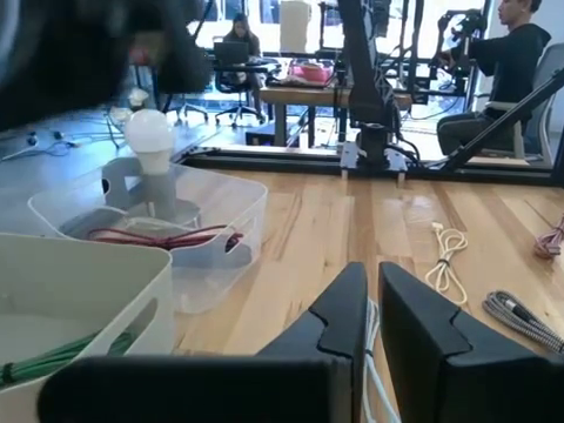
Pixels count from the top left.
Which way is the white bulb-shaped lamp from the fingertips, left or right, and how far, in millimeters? Left: 236 mm
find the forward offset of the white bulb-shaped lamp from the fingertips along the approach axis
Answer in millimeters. 359 mm
